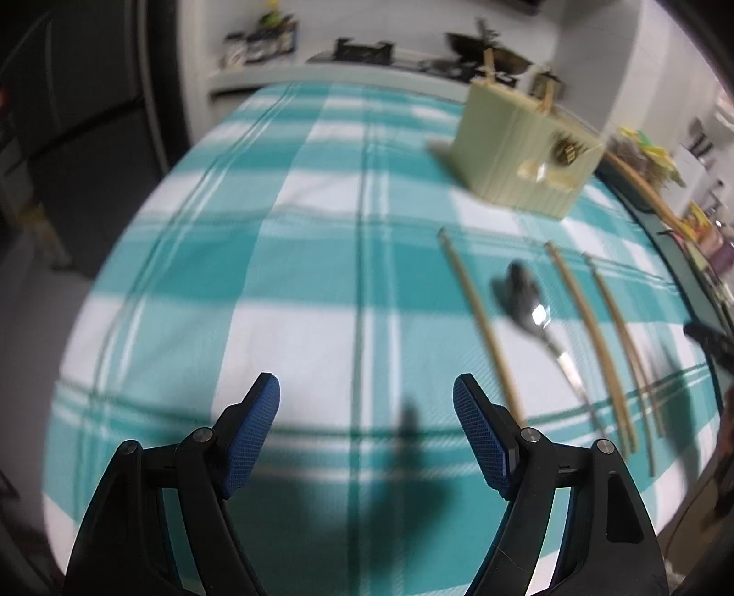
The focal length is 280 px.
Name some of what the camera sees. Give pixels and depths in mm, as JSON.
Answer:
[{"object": "steel spoon", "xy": [536, 316], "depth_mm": 182}, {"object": "cream utensil holder", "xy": [519, 151], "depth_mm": 225}, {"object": "teal-and-white checked cloth", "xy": [320, 256], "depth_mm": 205}]

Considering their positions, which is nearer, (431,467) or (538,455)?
(538,455)

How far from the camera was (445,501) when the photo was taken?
0.12 metres

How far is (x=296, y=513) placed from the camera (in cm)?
10.8

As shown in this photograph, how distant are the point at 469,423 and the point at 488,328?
0.10m

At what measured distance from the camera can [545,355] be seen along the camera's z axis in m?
0.18

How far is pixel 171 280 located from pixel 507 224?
12.54 inches

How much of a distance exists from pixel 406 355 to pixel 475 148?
0.25m

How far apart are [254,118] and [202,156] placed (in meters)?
0.15

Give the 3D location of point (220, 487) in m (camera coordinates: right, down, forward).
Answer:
(-0.040, 0.051, 0.059)

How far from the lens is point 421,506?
117mm

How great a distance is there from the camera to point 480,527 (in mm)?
109

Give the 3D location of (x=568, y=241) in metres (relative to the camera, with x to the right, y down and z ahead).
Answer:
(0.249, -0.076, 0.275)

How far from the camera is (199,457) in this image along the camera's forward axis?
0.201ft

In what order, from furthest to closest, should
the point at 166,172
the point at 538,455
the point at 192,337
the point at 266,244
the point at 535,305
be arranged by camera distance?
the point at 166,172 > the point at 266,244 > the point at 535,305 > the point at 192,337 > the point at 538,455

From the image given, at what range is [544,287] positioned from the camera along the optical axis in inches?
8.67

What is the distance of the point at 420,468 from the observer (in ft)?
0.42

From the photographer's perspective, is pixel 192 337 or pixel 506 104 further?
pixel 506 104
